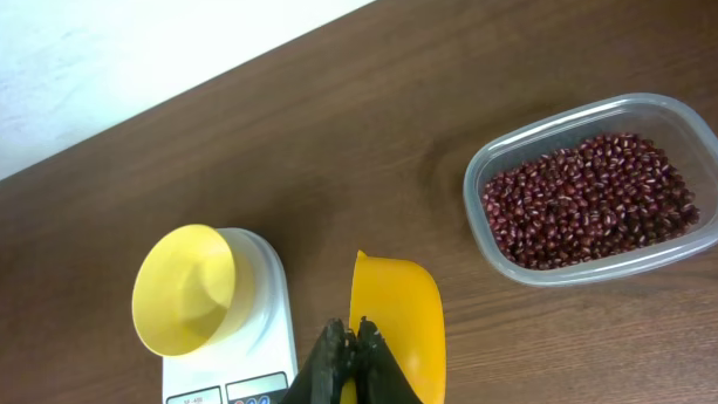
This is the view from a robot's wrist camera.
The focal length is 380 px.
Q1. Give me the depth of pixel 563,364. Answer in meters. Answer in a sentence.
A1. The camera is separated from pixel 563,364 by 0.295 m.

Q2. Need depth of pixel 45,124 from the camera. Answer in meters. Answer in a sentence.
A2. In this image, the depth of pixel 45,124 is roughly 0.583 m.

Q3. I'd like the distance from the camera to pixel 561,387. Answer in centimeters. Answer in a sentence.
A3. Pixel 561,387 sits 29.1 cm from the camera.

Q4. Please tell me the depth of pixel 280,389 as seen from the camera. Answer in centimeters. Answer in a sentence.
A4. In this image, the depth of pixel 280,389 is roughly 34.7 cm.

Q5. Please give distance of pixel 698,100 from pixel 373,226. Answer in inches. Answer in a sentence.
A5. Taking depth into account, pixel 698,100 and pixel 373,226 are 12.0 in apart.

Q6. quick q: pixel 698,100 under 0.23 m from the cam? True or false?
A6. False.

